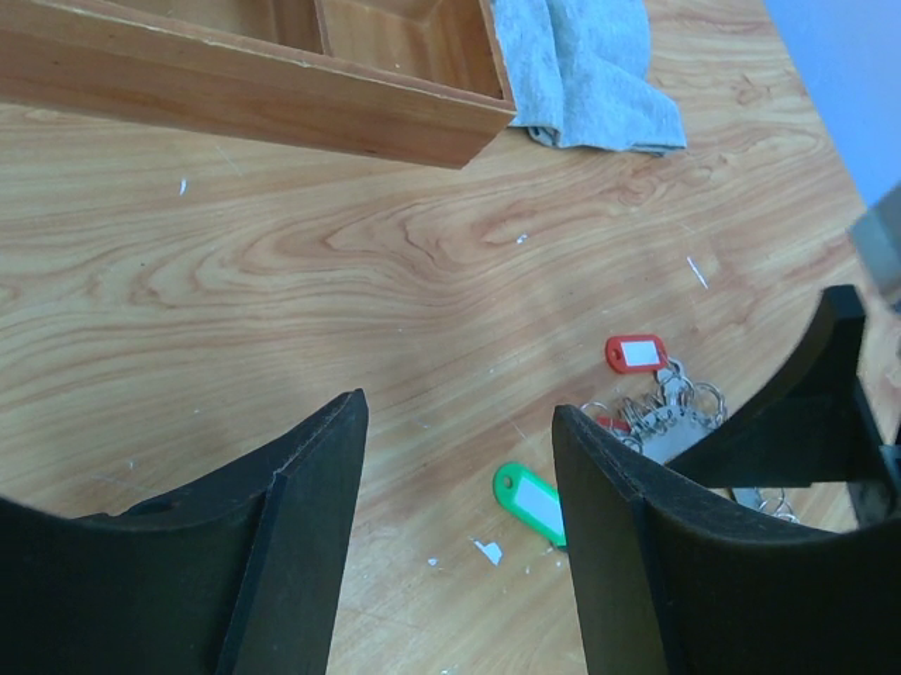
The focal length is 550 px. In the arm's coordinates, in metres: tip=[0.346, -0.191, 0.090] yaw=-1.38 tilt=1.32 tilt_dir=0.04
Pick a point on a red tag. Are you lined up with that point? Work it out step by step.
Red tag: pixel (629, 352)
Spot straight below the gripper: (353, 458)
Offset right in the picture ≈ 0.156 m
Offset up in the picture ≈ 0.079 m
Picture right, in the arm's axes = (cos(yaw), sin(yaw)) = (cos(-1.38), sin(-1.38)) = (0.190, -0.982)
Picture up, in the arm's axes = (-sin(yaw), cos(yaw)) = (0.982, 0.190)
Move = offset right · picture right + offset up · picture up = 0.156 · (0.190, -0.982) + 0.079 · (0.982, 0.190) = (0.107, -0.138) m
Target = tip + move = (0.346, -0.191) + (0.107, -0.138) = (0.453, -0.329) m
Distance to move = √(0.107² + (-0.138)²) = 0.175 m
Lined up (within 0.02 m)? 0.175 ≥ 0.02, so no
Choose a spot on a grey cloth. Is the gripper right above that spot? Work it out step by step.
Grey cloth: pixel (577, 55)
Spot straight below the gripper: (353, 458)
Offset right in the picture ≈ 0.103 m
Offset up in the picture ≈ 0.249 m
Picture right, in the arm's axes = (cos(yaw), sin(yaw)) = (cos(-1.38), sin(-1.38)) = (0.190, -0.982)
Picture up, in the arm's axes = (-sin(yaw), cos(yaw)) = (0.982, 0.190)
Move = offset right · picture right + offset up · picture up = 0.103 · (0.190, -0.982) + 0.249 · (0.982, 0.190) = (0.264, -0.054) m
Target = tip + move = (0.346, -0.191) + (0.264, -0.054) = (0.610, -0.245) m
Distance to move = √(0.264² + (-0.054)²) = 0.269 m
Lined up (within 0.02 m)? 0.269 ≥ 0.02, so no
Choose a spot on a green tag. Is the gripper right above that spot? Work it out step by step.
Green tag: pixel (521, 491)
Spot straight below the gripper: (353, 458)
Offset right in the picture ≈ 0.078 m
Offset up in the picture ≈ -0.006 m
Picture right, in the arm's axes = (cos(yaw), sin(yaw)) = (cos(-1.38), sin(-1.38)) = (0.190, -0.982)
Picture up, in the arm's axes = (-sin(yaw), cos(yaw)) = (0.982, 0.190)
Move = offset right · picture right + offset up · picture up = 0.078 · (0.190, -0.982) + (-0.006) · (0.982, 0.190) = (0.009, -0.078) m
Target = tip + move = (0.346, -0.191) + (0.009, -0.078) = (0.355, -0.269) m
Distance to move = √(0.009² + (-0.078)²) = 0.079 m
Lined up (within 0.02 m)? 0.079 ≥ 0.02, so no
